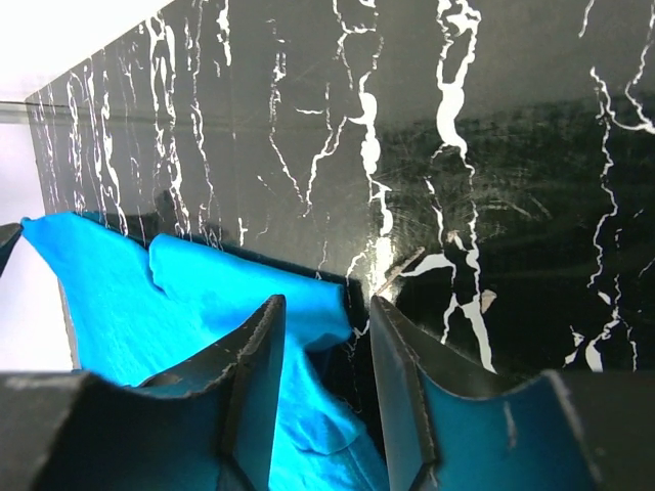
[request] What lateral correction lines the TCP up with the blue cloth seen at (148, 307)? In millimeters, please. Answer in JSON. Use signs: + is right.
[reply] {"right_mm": -155}
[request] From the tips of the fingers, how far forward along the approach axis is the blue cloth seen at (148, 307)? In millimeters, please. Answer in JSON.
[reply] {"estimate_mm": 103}
